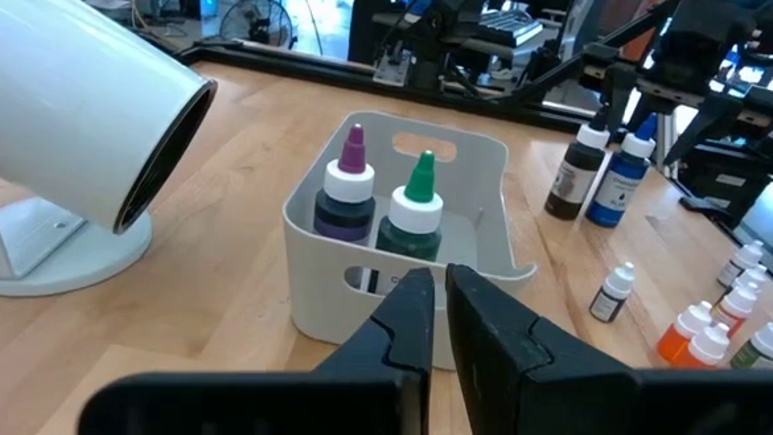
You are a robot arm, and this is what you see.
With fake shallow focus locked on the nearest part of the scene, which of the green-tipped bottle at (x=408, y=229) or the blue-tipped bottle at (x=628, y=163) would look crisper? the green-tipped bottle
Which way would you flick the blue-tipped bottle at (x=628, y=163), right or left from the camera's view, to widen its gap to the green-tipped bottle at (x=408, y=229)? right
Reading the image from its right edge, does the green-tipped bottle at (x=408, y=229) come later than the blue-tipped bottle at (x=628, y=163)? yes
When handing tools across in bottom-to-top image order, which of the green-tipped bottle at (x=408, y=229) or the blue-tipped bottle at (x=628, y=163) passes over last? the blue-tipped bottle
